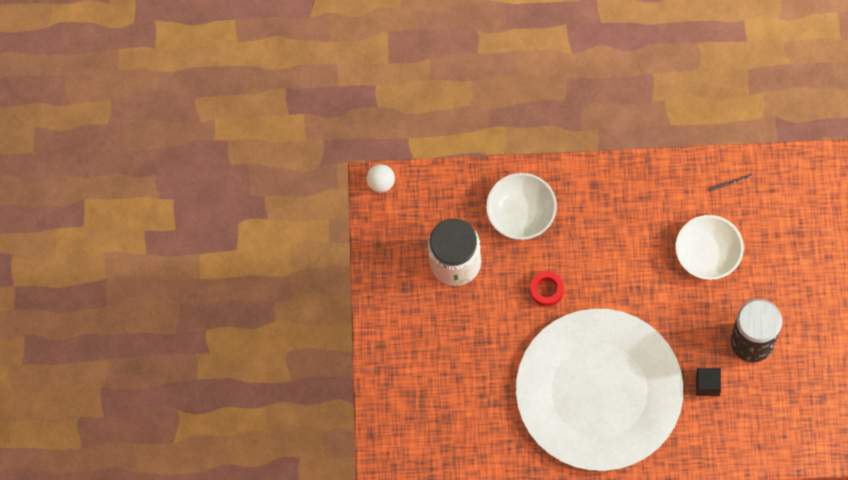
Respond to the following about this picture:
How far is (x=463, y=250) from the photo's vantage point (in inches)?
139.07

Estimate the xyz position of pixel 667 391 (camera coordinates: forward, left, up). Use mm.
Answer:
(3553, -364, -226)

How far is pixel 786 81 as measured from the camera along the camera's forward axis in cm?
464.7

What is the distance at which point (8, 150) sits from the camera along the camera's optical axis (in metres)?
4.676

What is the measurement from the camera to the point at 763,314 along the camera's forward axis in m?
3.469

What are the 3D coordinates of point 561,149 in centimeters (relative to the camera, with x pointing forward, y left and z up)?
(462.5, -26.8, 17.6)

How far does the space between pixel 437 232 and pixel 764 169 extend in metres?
0.529

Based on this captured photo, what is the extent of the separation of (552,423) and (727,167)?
1.608 feet

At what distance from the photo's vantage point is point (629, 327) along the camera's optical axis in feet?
11.764

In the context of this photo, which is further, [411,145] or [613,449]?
[411,145]

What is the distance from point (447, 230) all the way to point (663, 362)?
38.1 cm

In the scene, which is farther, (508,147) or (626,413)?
(508,147)

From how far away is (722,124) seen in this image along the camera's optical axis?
462.6 cm

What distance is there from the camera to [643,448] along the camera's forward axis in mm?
3527

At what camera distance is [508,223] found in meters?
3.654

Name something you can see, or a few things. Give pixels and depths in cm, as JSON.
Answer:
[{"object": "jar", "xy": [454, 252], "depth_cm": 353.2}]

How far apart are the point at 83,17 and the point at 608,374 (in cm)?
165.5

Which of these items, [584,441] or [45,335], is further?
[45,335]
